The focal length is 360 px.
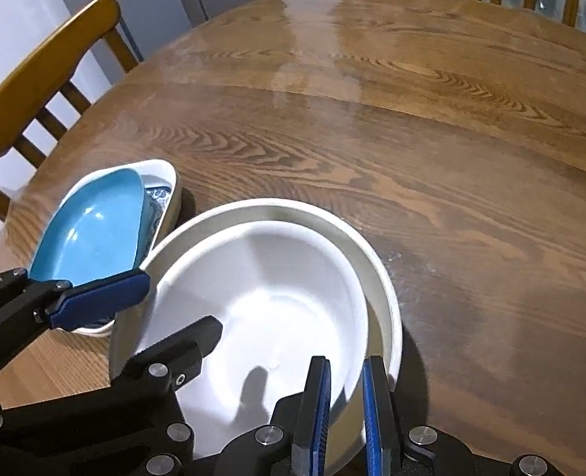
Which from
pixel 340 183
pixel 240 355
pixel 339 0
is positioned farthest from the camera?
pixel 339 0

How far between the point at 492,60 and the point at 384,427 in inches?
14.62

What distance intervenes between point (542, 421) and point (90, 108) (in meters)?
0.629

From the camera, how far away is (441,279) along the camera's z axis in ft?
0.629

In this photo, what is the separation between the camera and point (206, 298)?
7.16 inches

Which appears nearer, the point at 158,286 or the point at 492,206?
the point at 158,286

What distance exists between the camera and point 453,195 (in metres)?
0.221

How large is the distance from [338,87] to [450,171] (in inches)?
5.64

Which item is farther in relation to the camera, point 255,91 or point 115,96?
point 115,96

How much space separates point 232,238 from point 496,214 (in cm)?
16.4

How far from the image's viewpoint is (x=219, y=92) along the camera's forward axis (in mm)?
362

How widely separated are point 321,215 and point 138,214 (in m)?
0.161

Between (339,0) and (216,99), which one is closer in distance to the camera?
(216,99)

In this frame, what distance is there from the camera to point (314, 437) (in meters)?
0.077

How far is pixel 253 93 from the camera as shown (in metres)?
0.342

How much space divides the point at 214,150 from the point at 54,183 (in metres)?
0.241

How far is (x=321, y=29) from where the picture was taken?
399 millimetres

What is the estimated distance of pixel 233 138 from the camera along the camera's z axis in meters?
0.308

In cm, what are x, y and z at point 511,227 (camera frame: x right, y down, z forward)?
(13.7, -0.9, 19.7)

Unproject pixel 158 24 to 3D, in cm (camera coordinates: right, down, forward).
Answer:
(-52.3, -78.9, 108.9)

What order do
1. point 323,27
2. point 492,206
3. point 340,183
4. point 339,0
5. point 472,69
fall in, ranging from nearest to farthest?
point 492,206 → point 340,183 → point 472,69 → point 323,27 → point 339,0

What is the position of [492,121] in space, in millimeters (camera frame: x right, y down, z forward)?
(159, -101, 251)

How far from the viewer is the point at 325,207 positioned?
0.788 feet
